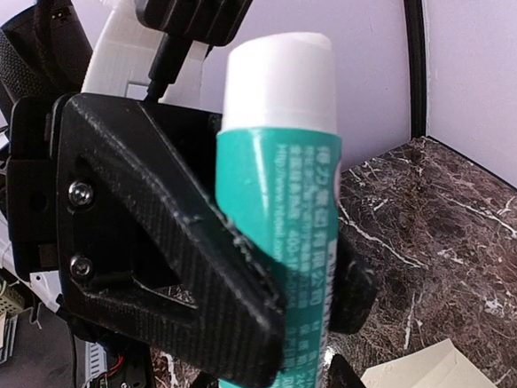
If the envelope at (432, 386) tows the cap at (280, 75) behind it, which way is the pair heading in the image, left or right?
right
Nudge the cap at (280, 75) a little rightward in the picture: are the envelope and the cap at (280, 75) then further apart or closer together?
closer together
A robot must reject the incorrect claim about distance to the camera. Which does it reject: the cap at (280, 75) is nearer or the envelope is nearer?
the envelope is nearer
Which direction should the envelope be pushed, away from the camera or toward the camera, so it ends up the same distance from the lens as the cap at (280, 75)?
toward the camera
